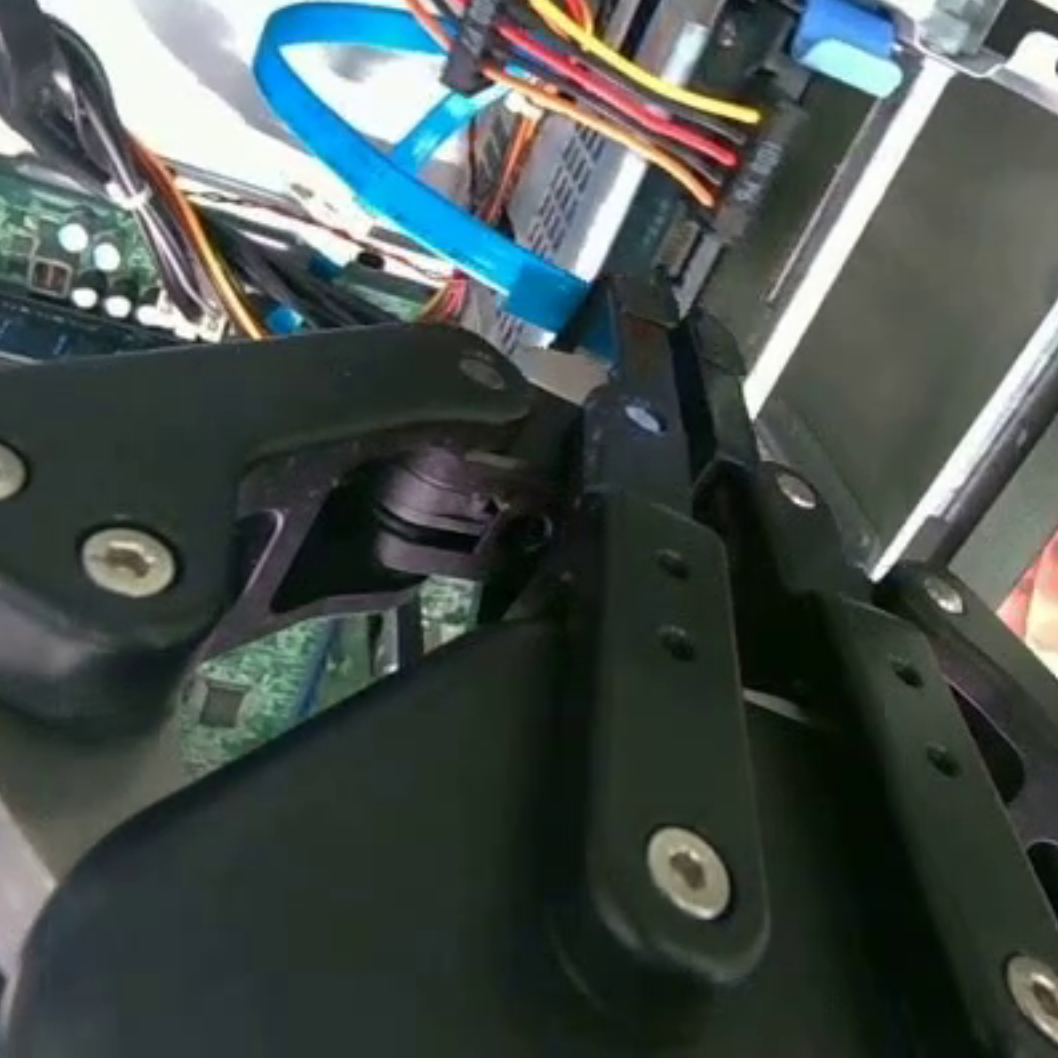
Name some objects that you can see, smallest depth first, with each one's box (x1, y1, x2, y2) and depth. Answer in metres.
- black cable bundle: [205, 216, 397, 328]; 0.266 m
- green circuit board: [181, 578, 477, 776]; 0.403 m

